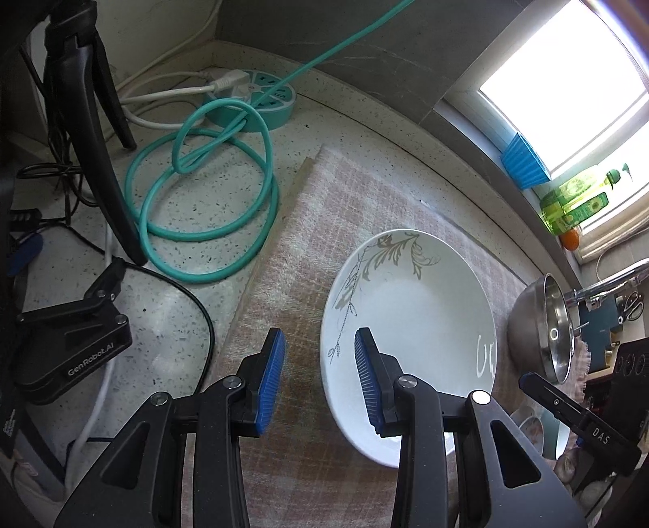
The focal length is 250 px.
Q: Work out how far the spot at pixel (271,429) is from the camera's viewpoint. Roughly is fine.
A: 13 cm.
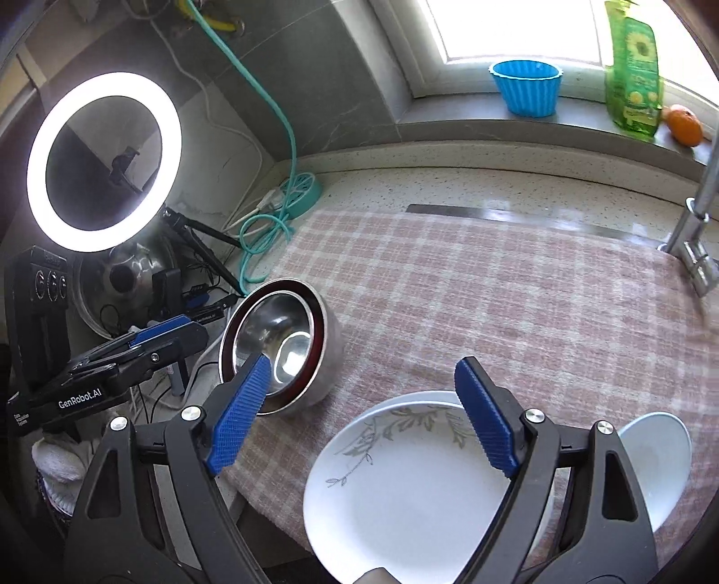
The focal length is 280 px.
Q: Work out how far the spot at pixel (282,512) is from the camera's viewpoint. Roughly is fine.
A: 22 cm.
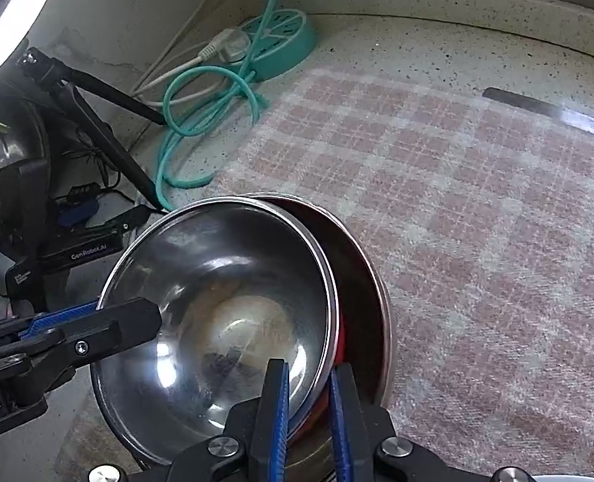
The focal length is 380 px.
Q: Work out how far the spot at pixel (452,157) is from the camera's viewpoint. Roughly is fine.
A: 23 cm.
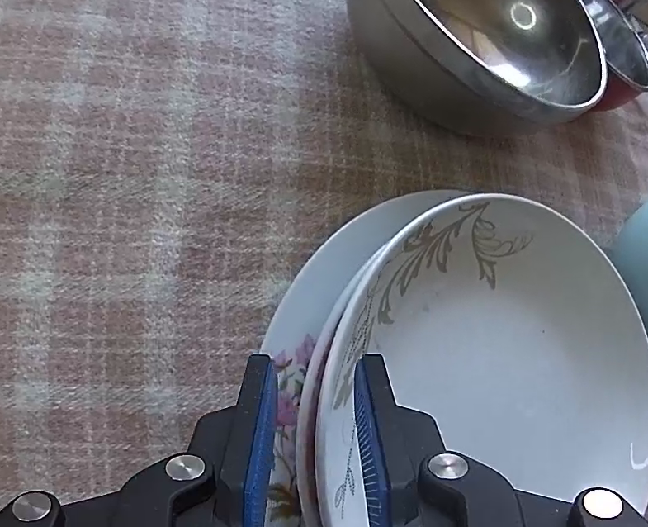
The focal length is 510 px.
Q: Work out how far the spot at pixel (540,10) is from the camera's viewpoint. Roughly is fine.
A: 25 cm.
